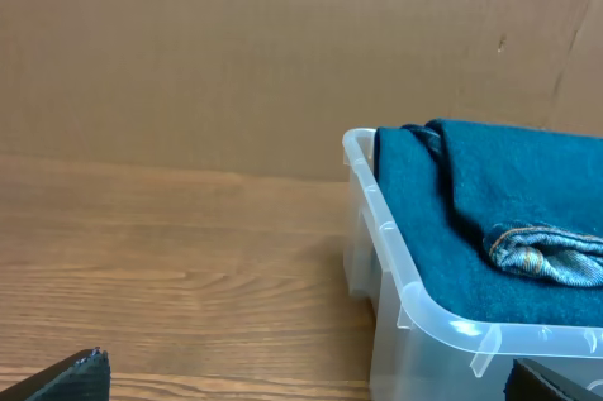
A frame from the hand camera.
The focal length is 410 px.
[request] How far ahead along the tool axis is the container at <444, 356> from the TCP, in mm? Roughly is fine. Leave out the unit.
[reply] 62
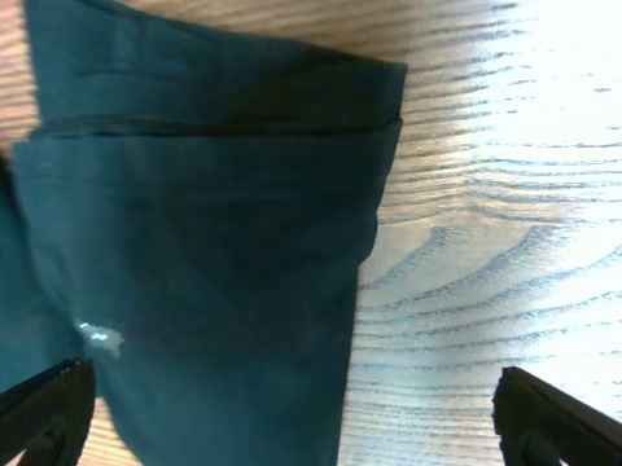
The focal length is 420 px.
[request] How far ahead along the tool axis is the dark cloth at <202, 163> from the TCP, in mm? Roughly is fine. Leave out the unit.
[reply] 84
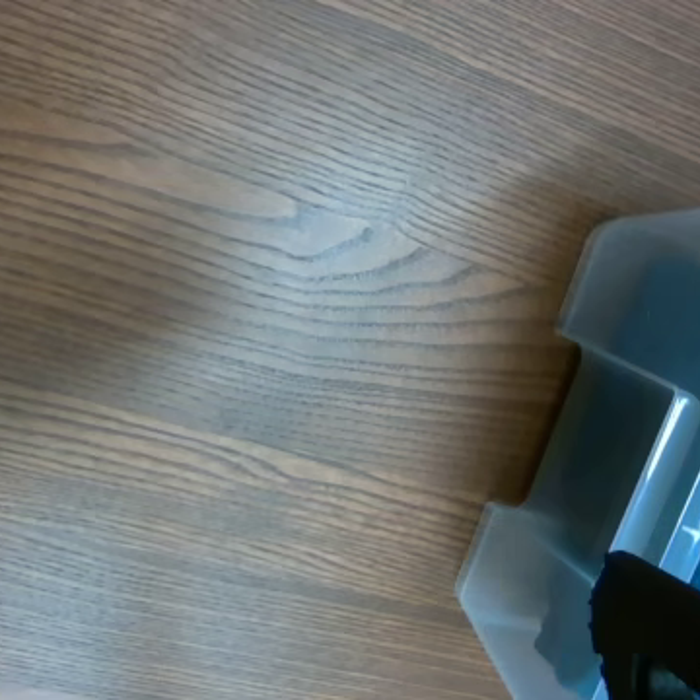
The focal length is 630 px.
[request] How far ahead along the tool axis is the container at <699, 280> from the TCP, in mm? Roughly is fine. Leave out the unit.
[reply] 173
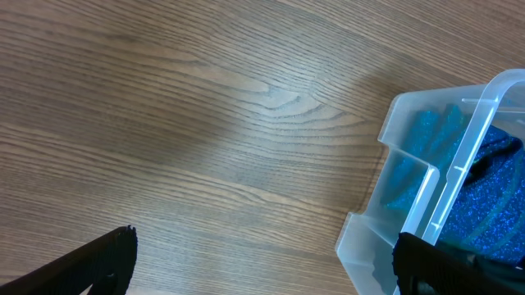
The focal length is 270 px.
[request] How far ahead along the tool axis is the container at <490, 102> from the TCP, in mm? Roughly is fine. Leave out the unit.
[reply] 126
